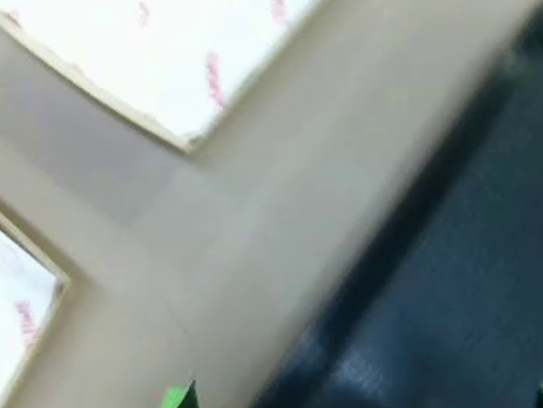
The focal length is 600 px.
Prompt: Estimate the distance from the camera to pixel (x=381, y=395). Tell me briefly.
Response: 23.5 centimetres, roughly.

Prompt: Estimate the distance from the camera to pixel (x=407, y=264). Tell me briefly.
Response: 24.5 centimetres, roughly.

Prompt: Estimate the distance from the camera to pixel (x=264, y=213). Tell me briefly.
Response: 25.5 centimetres, roughly.

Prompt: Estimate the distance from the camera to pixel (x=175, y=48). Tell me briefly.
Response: 26.6 centimetres, roughly.

